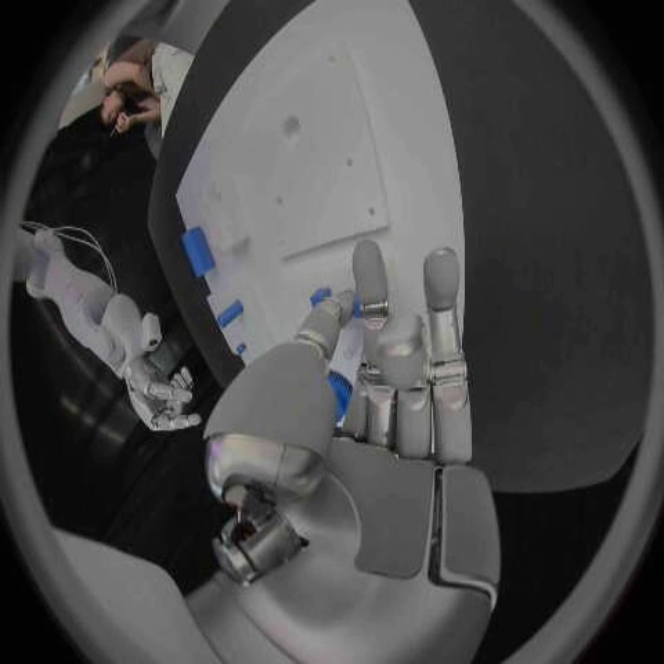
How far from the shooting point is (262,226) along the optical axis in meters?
0.169

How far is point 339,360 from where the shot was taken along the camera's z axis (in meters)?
0.207

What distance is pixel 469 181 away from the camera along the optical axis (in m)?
0.082

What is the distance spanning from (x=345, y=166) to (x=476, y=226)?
0.093 meters

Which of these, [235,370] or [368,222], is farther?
[235,370]

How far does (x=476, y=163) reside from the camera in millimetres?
75

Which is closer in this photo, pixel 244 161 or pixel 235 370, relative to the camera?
pixel 244 161

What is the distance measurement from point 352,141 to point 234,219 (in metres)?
0.141

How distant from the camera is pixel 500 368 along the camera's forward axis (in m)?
0.124

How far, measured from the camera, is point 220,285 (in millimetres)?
274

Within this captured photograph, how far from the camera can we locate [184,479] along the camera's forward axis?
0.722 meters

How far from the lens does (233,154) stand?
14.2 centimetres

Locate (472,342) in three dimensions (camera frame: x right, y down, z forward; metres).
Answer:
(0.116, 0.006, 0.131)

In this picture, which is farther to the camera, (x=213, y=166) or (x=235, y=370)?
(x=235, y=370)

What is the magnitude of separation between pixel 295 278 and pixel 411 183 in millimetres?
126

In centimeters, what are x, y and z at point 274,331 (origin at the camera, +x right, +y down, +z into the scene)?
(-8.2, -0.2, 24.8)

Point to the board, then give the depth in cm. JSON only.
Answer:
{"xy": [320, 154], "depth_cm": 10.9}

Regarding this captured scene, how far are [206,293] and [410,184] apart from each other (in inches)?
15.35
